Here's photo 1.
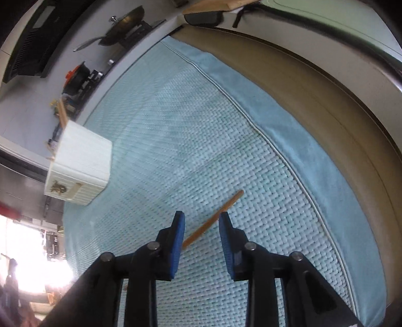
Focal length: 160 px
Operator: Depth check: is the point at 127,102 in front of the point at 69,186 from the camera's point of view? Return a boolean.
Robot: False
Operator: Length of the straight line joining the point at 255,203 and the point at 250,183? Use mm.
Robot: 18 mm.
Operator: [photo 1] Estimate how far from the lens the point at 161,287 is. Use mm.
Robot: 140 mm.
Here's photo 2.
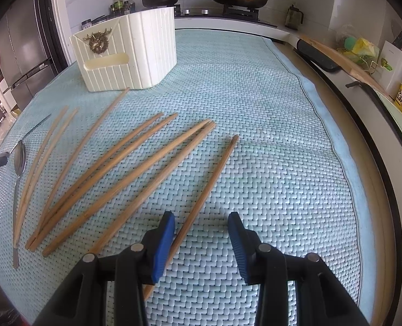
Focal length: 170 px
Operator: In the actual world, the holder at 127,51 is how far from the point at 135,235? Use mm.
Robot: 227 mm.
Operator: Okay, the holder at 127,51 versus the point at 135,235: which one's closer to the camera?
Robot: The point at 135,235.
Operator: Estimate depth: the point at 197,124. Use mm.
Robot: 181 mm.
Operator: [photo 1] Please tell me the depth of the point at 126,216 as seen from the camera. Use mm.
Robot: 211 mm.
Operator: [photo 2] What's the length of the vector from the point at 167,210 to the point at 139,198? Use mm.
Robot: 30 mm.
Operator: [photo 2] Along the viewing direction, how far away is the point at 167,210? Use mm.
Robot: 117 mm.
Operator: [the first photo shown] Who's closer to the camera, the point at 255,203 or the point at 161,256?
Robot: The point at 161,256.
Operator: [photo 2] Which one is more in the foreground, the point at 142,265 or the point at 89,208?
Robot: The point at 142,265.
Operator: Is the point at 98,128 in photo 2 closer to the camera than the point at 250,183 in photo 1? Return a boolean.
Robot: False
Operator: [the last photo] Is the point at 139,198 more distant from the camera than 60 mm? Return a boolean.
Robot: True
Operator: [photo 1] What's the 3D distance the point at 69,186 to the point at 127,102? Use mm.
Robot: 260 mm.
